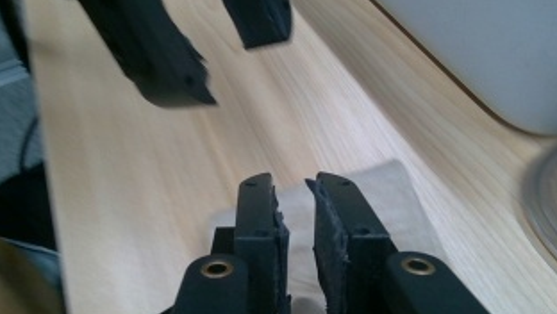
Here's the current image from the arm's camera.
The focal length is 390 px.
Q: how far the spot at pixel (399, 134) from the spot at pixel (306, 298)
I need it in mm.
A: Roughly 97 millimetres in a straight line.
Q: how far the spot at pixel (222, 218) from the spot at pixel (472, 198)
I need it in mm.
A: Roughly 116 millimetres in a straight line.
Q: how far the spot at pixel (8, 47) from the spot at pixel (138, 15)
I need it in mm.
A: Roughly 1488 millimetres in a straight line.
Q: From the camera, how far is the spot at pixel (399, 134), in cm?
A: 20.3 centimetres or so.
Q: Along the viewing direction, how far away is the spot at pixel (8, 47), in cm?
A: 126.3 centimetres from the camera.
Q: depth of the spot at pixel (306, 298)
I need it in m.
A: 0.158 metres.
